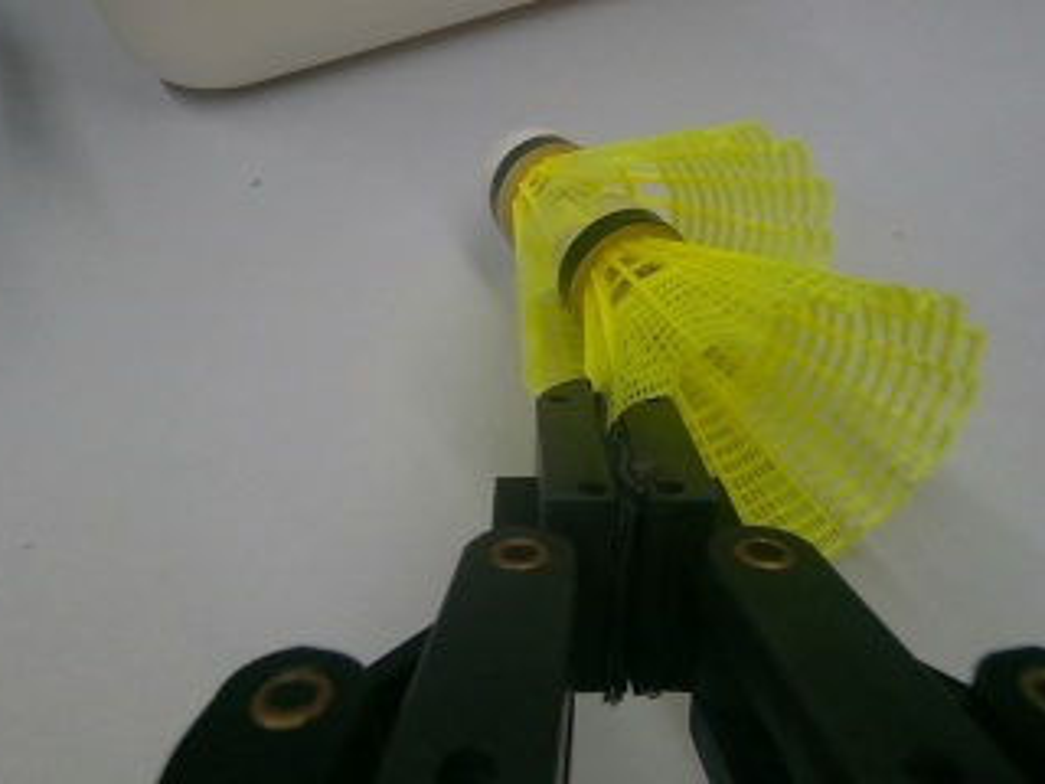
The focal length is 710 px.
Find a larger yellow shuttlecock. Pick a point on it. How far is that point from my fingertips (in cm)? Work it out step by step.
Where the fingertips would meet: at (593, 433), depth ≈ 11.2 cm
Larger yellow shuttlecock: at (684, 302), depth ≈ 11.1 cm
Ahead = object depth - fingertip depth = 11.1 - 11.2 = -0.1 cm
Right of the fingertips ≈ 1.4 cm
Down from the fingertips ≈ -2.1 cm
Straight-line distance = √(ahead² + right² + down²) = √((-0.1)² + 1.4² + (-2.1)²) = 2.5 cm
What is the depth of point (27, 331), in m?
0.17
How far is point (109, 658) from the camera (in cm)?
12.5
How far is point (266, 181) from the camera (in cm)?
20.2
